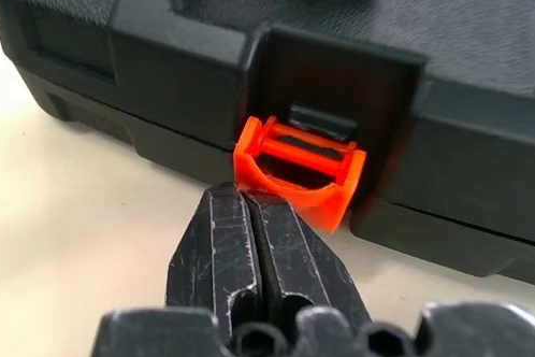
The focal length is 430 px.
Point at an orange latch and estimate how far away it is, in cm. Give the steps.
Position in the image: (321, 205)
Opposite edges: (239, 139), (352, 192)
Size in the image = sqrt((352 - 239)^2 + (192 - 139)^2) = 125 px
Physical size ≈ 3.0 cm
Distance from the camera = focal length * physical size / size in the image = 430 * 3.0 / 125 = 10.3 cm
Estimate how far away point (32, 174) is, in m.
0.154
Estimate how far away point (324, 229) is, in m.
0.114
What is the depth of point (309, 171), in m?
0.110
